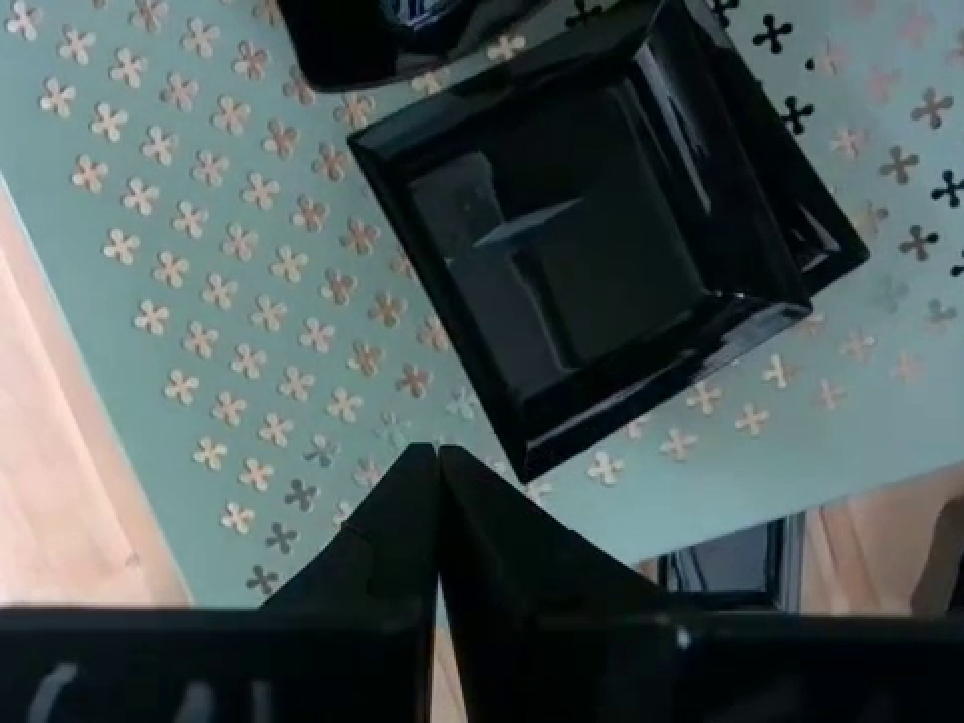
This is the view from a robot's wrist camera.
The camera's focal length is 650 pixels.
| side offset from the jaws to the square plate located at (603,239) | right by 0.031m |
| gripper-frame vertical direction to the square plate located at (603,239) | up |
